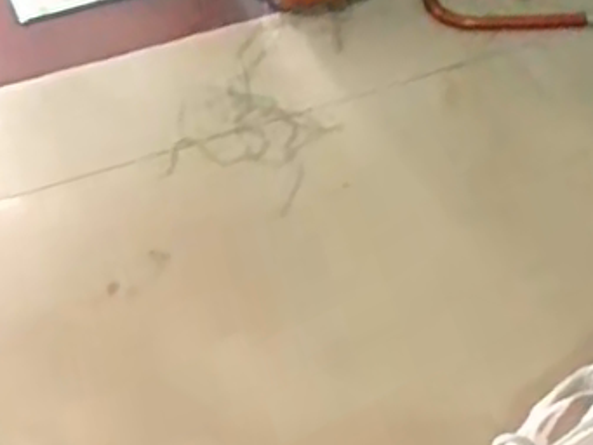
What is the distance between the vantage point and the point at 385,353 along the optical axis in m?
0.805

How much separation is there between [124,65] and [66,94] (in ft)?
0.240

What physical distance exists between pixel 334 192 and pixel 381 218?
55 mm

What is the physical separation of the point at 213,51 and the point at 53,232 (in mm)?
273

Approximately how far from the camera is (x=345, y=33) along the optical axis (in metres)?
1.047

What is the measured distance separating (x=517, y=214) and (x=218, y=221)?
0.880 ft

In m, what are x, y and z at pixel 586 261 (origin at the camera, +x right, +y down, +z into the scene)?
(0.258, 0.035, 0.884)

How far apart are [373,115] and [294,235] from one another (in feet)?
0.586

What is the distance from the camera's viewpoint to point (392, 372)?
0.803 m

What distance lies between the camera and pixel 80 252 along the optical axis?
86.1 centimetres

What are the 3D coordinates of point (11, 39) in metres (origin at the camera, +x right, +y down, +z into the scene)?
(-0.308, -0.198, 1.063)

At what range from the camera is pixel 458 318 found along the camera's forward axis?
82.3 cm

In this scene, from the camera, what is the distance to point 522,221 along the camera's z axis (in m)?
0.890

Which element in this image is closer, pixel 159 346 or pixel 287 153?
pixel 159 346

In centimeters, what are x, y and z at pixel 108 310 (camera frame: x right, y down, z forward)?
(-15.5, 7.2, 82.6)

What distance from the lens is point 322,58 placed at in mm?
1026

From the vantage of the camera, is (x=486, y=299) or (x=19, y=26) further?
(x=19, y=26)

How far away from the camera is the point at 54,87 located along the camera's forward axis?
3.240 feet

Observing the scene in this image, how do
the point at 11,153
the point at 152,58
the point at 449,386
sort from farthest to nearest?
the point at 152,58
the point at 11,153
the point at 449,386

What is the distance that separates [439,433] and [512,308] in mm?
126

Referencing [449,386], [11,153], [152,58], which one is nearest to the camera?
[449,386]

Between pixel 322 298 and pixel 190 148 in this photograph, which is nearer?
pixel 322 298

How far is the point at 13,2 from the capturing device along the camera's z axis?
3.398ft
